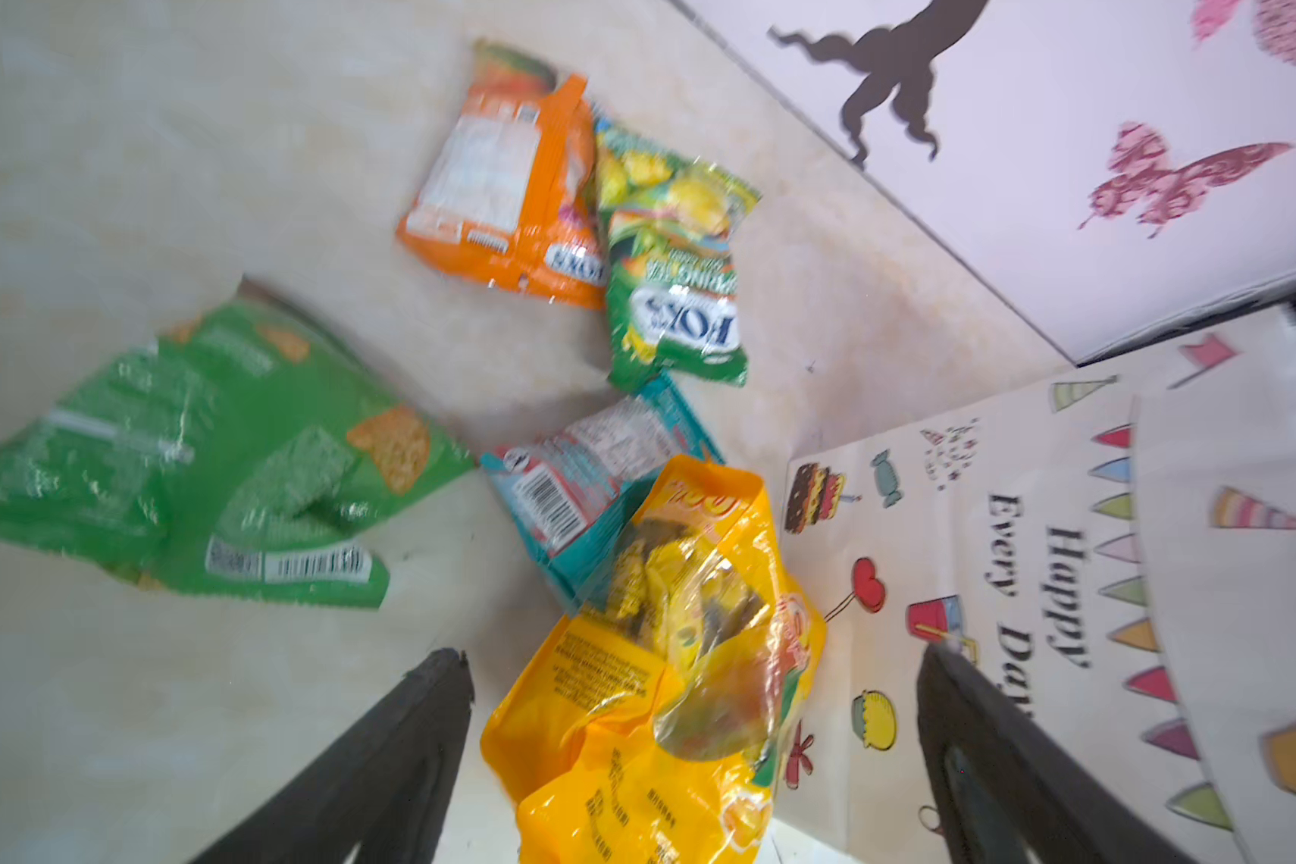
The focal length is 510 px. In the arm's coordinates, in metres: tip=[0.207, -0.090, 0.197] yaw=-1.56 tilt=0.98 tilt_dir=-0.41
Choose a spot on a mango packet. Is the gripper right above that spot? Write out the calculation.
Mango packet: pixel (643, 720)
Spot straight below the gripper: (473, 644)
Offset right in the picture ≈ 0.052 m
Offset up in the picture ≈ -0.024 m
Picture right, in the arm's axes = (cos(yaw), sin(yaw)) = (cos(-1.56), sin(-1.56)) = (0.011, -1.000)
Picture up, in the arm's axes = (-sin(yaw), cos(yaw)) = (1.000, 0.011)
Move = offset right · picture right + offset up · picture up = 0.052 · (0.011, -1.000) + (-0.024) · (1.000, 0.011) = (-0.023, -0.052) m
Target = tip + move = (0.207, -0.090) + (-0.023, -0.052) = (0.184, -0.142) m
Length of the move = √((-0.023)² + (-0.052)²) = 0.057 m
Lined up (within 0.02 m)? 0.057 ≥ 0.02, so no
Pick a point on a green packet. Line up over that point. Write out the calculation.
Green packet: pixel (213, 468)
Spot straight below the gripper: (473, 644)
Offset right in the picture ≈ -0.101 m
Offset up in the picture ≈ 0.054 m
Picture right, in the arm's axes = (cos(yaw), sin(yaw)) = (cos(-1.56), sin(-1.56)) = (0.011, -1.000)
Picture up, in the arm's axes = (-sin(yaw), cos(yaw)) = (1.000, 0.011)
Move = offset right · picture right + offset up · picture up = -0.101 · (0.011, -1.000) + 0.054 · (1.000, 0.011) = (0.053, 0.102) m
Target = tip + move = (0.207, -0.090) + (0.053, 0.102) = (0.260, 0.012) m
Length of the move = √(0.053² + 0.102²) = 0.115 m
Lined up to begin with (within 0.02 m)? 0.115 ≥ 0.02, so no
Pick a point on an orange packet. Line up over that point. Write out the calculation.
Orange packet: pixel (501, 217)
Spot straight below the gripper: (473, 644)
Offset right in the picture ≈ -0.022 m, after correcting for the viewing angle (in raw pixels, the point is right of the landing spot)
Offset up in the picture ≈ 0.211 m
Picture right, in the arm's axes = (cos(yaw), sin(yaw)) = (cos(-1.56), sin(-1.56)) = (0.011, -1.000)
Picture up, in the arm's axes = (-sin(yaw), cos(yaw)) = (1.000, 0.011)
Move = offset right · picture right + offset up · picture up = -0.022 · (0.011, -1.000) + 0.211 · (1.000, 0.011) = (0.211, 0.024) m
Target = tip + move = (0.207, -0.090) + (0.211, 0.024) = (0.418, -0.066) m
Length of the move = √(0.211² + 0.024²) = 0.212 m
Lined up to begin with (within 0.02 m)? 0.212 ≥ 0.02, so no
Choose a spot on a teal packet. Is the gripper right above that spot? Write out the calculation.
Teal packet: pixel (577, 480)
Spot straight below the gripper: (473, 644)
Offset right in the picture ≈ 0.030 m
Offset up in the picture ≈ 0.070 m
Picture right, in the arm's axes = (cos(yaw), sin(yaw)) = (cos(-1.56), sin(-1.56)) = (0.011, -1.000)
Picture up, in the arm's axes = (-sin(yaw), cos(yaw)) = (1.000, 0.011)
Move = offset right · picture right + offset up · picture up = 0.030 · (0.011, -1.000) + 0.070 · (1.000, 0.011) = (0.070, -0.029) m
Target = tip + move = (0.207, -0.090) + (0.070, -0.029) = (0.277, -0.119) m
Length of the move = √(0.070² + (-0.029)²) = 0.076 m
Lined up (within 0.02 m)? 0.076 ≥ 0.02, so no
